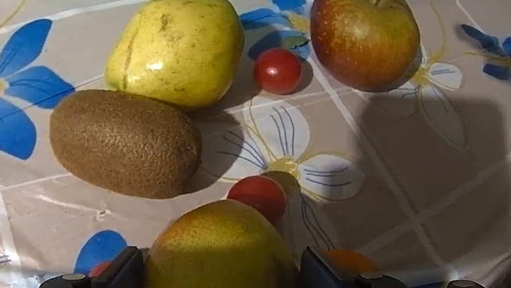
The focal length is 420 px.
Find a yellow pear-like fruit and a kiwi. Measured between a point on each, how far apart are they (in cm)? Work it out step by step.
Yellow pear-like fruit: at (176, 50), depth ~ 18.6 cm
Kiwi: at (125, 144), depth ~ 17.1 cm
Offset in the image plane ~ 4.7 cm
Depth offset = 18.6 - 17.1 = 1.5 cm
Distance = sqrt(offset in the image plane**2 + depth offset**2) = sqrt(4.7**2 + 1.5**2) = 4.9 cm
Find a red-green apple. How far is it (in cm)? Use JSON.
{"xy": [365, 33], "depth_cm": 21.0}
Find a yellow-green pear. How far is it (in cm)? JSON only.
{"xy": [219, 263], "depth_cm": 12.3}
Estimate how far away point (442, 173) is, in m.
0.235
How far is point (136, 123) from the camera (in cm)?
17.3
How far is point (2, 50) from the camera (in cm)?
23.4
